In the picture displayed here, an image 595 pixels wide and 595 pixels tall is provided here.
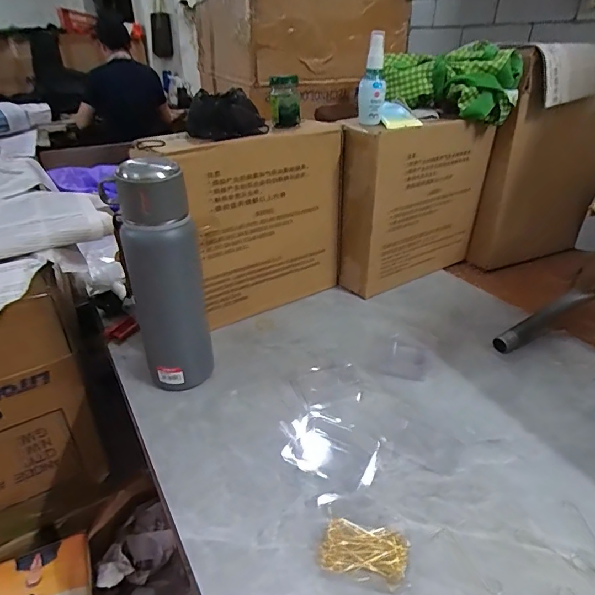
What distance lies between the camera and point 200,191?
1.830 feet

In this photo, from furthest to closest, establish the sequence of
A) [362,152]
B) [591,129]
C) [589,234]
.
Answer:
[589,234] > [591,129] > [362,152]

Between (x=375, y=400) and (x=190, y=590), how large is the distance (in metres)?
0.47

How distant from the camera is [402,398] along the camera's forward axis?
53.6 cm

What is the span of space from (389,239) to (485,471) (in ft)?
1.29

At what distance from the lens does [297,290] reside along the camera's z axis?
73.1cm

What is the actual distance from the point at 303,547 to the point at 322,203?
0.49 metres

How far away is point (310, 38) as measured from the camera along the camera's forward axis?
2.525 ft

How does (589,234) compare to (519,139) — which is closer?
(519,139)

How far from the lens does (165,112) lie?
2472mm

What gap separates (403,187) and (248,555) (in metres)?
0.54

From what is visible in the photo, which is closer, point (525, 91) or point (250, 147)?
point (250, 147)

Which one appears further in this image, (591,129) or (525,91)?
(591,129)

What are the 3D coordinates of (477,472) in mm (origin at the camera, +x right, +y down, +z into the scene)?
(185, 180, 444)

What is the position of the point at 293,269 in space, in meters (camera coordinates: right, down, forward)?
(-0.007, -0.046, 0.709)

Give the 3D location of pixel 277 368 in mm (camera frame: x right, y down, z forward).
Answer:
(-27, 97, 586)

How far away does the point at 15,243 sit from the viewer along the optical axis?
21.55 inches

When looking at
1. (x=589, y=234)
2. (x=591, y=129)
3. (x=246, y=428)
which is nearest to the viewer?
(x=246, y=428)

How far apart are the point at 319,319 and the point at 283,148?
0.27m

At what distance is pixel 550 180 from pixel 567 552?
0.70 m

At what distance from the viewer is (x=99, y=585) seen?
596 mm

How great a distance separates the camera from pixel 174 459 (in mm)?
459

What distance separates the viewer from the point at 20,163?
0.95 m
